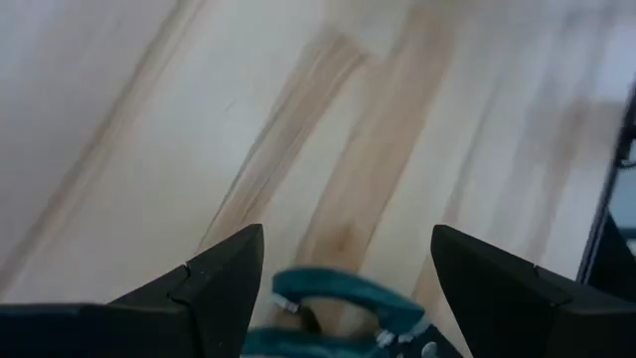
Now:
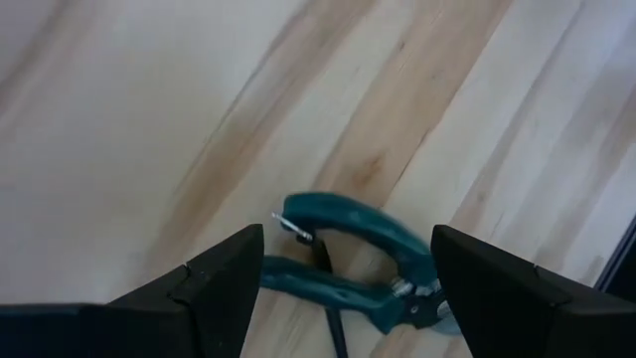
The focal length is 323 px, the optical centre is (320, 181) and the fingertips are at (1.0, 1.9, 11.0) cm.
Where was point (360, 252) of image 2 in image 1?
[343, 312]
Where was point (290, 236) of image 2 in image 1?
[280, 310]
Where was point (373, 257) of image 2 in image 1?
[356, 315]
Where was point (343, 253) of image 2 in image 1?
[329, 316]
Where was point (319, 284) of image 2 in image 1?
[310, 345]
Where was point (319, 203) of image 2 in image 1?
[302, 275]
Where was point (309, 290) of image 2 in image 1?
[301, 351]
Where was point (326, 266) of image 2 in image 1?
[315, 328]
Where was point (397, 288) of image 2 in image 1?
[380, 340]
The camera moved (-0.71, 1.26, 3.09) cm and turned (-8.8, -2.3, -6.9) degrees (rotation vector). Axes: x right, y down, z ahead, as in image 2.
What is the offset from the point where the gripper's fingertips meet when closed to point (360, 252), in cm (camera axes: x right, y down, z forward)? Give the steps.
Match in image 1: (343, 312)
Lens distortion: small
Without the rotation = (343, 312) rotated by (8.8, 2.3, 6.9) degrees = (342, 260)
Parallax in x = 342 - 360 = -18 px
Pixels from centre = 342 - 320 = 22 px
Depth = (focal length * move right - pixels from centre * move ahead) / parallax = (323 * (-0.71) - 22 * 3.09) / (-18) = (-229.33 - 67.98) / (-18) = -297.31 / (-18) = 16.5 cm
Right of the camera = (x - centre x) * depth / focal length = (360 - 320) * 16.5 / 323 = 2.0 cm
Down from the camera = (y - centre y) * depth / focal length = (252 - 181) * 16.5 / 323 = 3.6 cm
Offset = (right, down, depth) - fingertips = (2.0, 3.6, 16.5) - (1.0, 1.9, 11.0) = (1.0, 1.7, 5.5) cm
If I closed now, would that point be between the fingertips? no
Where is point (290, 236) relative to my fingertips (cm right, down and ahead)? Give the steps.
Match in image 1: (280, 310)
Lens distortion: small, but the point shifts too little to triangulate reliably
Depth: about 15.1 cm
Right of the camera = (x - centre x) * depth / focal length = (290 - 320) * 15.1 / 323 = -1.4 cm
Down from the camera = (y - centre y) * depth / focal length = (236 - 181) * 15.1 / 323 = 2.6 cm
Offset = (right, down, depth) - fingertips = (-1.4, 2.6, 15.1) - (1.0, 1.9, 11.0) = (-2.4, 0.7, 4.1) cm
If I closed now, would that point be between the fingertips? no
